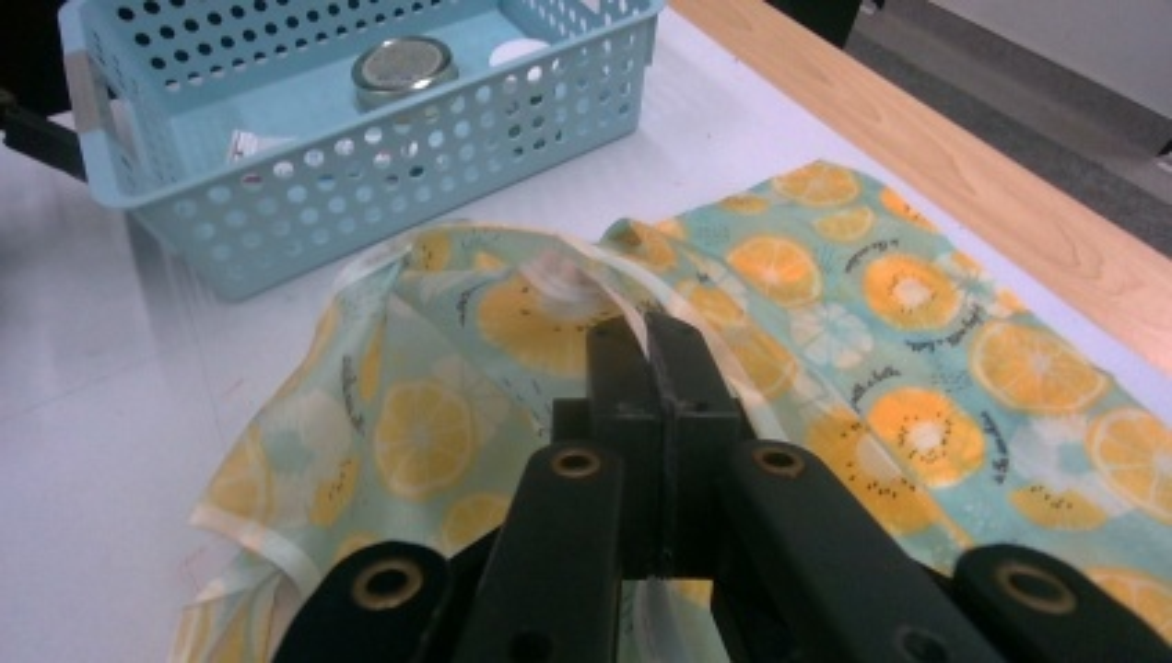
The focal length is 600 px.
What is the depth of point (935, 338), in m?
0.290
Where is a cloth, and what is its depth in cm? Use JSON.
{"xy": [894, 366], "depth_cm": 28.4}
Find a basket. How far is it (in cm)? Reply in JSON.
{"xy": [225, 73], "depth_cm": 41.4}
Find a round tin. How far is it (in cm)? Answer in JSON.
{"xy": [404, 64], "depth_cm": 39.8}
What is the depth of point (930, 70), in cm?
151.1
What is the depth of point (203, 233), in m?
0.278
